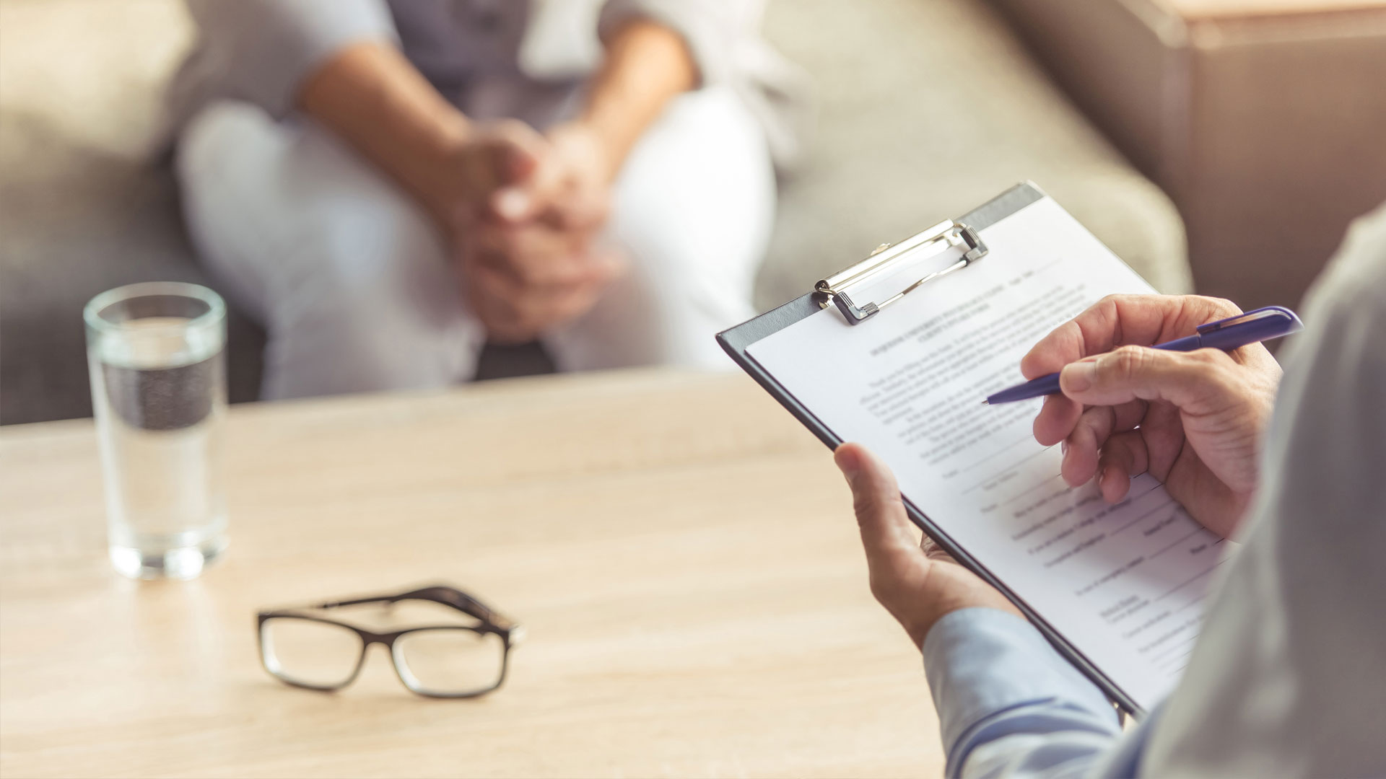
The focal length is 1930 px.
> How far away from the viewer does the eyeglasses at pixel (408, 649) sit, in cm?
about 104 cm
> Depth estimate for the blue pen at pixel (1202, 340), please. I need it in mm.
about 862 mm
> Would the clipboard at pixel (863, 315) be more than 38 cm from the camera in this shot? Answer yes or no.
yes
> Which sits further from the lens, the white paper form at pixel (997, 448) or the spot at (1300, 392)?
the white paper form at pixel (997, 448)
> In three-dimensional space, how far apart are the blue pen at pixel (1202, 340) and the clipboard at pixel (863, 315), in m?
about 0.15 m
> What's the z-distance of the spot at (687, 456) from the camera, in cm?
about 119 cm
